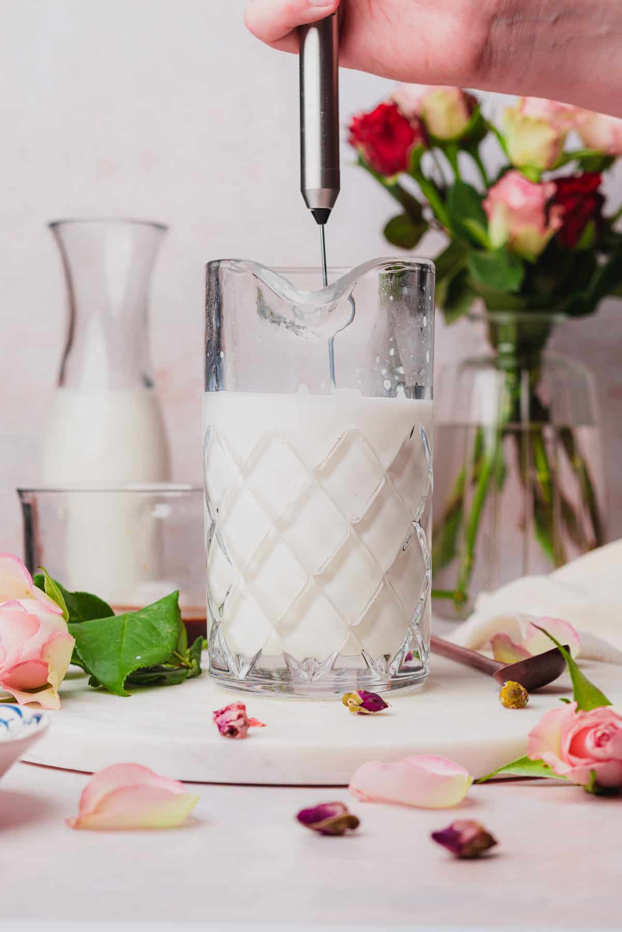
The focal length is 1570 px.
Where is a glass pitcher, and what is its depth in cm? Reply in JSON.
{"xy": [320, 475], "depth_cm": 59.4}
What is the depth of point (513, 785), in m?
0.531
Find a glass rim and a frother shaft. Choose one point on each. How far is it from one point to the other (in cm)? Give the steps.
Glass rim: pixel (330, 268), depth ≈ 62.9 cm
Frother shaft: pixel (319, 116), depth ≈ 59.3 cm
Gap in the image plane ≈ 5.4 cm
Depth gap = 62.9 − 59.3 = 3.6 cm
Distance = √(gap in the image plane² + depth gap²) = √(5.4² + 3.6²) = 6.5 cm
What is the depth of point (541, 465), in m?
0.939
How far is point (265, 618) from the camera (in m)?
0.599
